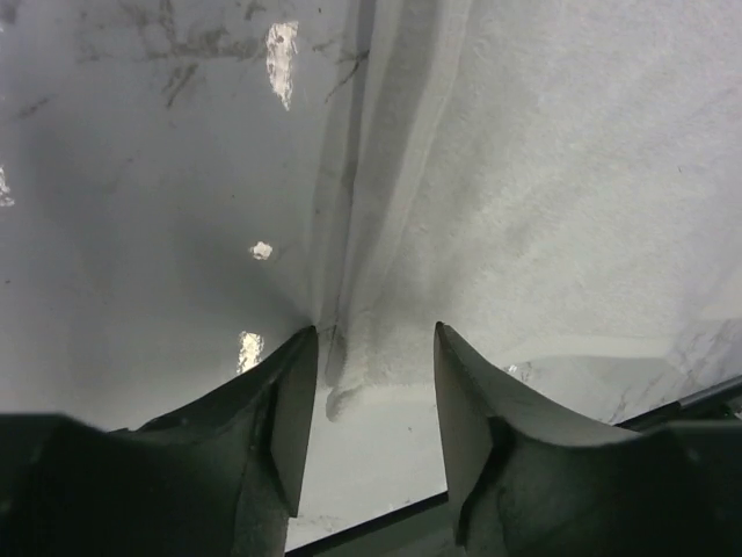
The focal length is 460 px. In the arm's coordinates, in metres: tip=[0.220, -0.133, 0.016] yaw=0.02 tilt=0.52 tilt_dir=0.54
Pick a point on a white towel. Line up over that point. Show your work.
White towel: at (547, 194)
Where the gripper would land: (362, 323)
Error right in the image ≈ 0.073 m
Error up in the image ≈ 0.033 m
Image right, in the arm's axes = (cos(yaw), sin(yaw)) = (cos(0.02), sin(0.02)) = (1.000, 0.020)
Image up, in the arm's axes = (-sin(yaw), cos(yaw)) = (-0.020, 1.000)
Move = error right × image right + error up × image up = 0.073 × (1.000, 0.020) + 0.033 × (-0.020, 1.000) = (0.072, 0.034) m
Goal = tip + move = (0.220, -0.133) + (0.072, 0.034) = (0.292, -0.099) m
Distance to move = √(0.072² + 0.034²) = 0.080 m
Already lined up (within 0.02 m)? 0.080 ≥ 0.02, so no
